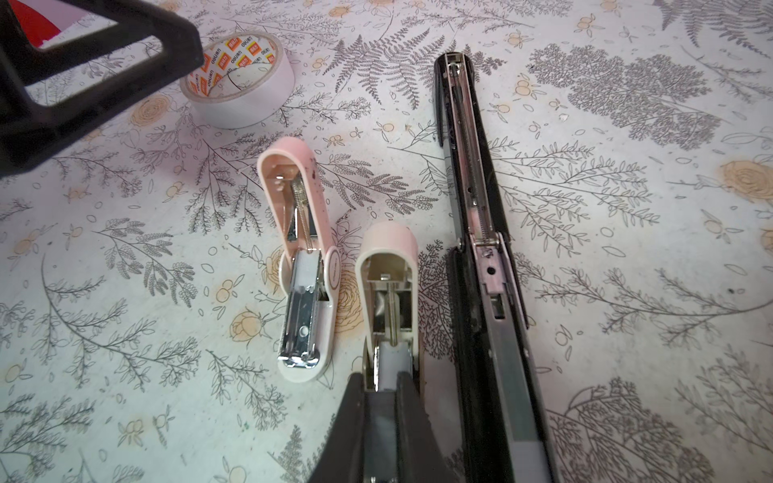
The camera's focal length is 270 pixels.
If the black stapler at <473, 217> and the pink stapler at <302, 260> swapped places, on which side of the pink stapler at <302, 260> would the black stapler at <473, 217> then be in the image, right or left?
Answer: left
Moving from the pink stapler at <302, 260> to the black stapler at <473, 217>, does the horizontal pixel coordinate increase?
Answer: yes
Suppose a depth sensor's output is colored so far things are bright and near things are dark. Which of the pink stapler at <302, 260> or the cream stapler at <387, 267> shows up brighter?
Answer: the pink stapler
